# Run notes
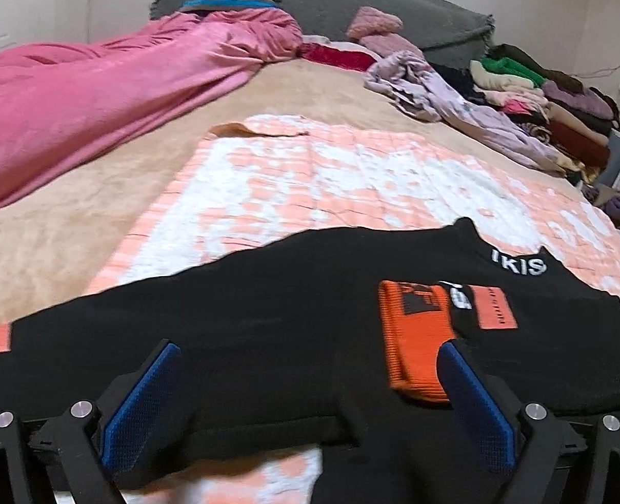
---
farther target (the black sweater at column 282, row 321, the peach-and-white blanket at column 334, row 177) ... peach-and-white blanket
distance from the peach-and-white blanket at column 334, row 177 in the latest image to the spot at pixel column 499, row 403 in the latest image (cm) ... 34
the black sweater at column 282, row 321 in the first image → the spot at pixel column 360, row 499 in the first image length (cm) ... 11
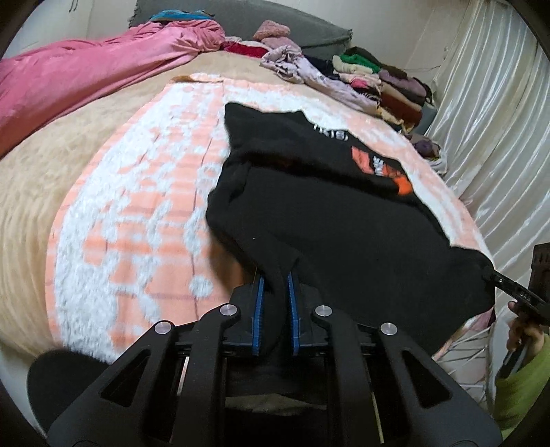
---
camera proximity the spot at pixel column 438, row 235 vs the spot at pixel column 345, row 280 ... spot at pixel column 345, row 280
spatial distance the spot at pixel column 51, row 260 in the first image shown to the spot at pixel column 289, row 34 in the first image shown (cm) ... 143
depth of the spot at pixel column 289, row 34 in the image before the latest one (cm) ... 121
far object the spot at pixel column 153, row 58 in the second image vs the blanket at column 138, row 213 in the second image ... spot at pixel column 153, row 58 in the second image
